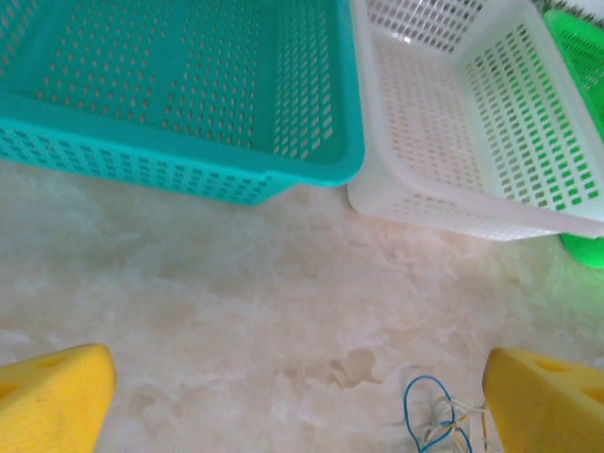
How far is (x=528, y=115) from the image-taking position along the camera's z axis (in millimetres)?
411

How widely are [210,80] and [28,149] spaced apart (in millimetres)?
170

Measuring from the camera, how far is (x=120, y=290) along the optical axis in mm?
242

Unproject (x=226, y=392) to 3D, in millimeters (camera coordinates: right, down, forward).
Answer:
(-45, 105, 239)

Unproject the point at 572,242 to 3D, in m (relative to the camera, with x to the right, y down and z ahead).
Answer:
(0.322, 0.015, 0.428)

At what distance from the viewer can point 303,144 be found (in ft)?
0.91

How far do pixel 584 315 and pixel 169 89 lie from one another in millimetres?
484

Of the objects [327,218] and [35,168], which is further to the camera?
[327,218]

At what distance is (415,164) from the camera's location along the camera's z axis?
39.4cm

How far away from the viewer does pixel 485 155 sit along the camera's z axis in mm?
441

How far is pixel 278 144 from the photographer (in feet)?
1.02

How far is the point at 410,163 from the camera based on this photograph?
390 millimetres

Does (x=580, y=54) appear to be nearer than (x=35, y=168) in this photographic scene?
No

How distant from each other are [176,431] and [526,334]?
327 mm

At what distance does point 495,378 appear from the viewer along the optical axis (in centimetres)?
9.0

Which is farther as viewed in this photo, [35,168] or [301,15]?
[301,15]

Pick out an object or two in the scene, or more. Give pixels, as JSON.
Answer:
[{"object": "cables", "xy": [434, 425]}]

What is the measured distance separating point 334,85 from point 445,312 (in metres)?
0.22
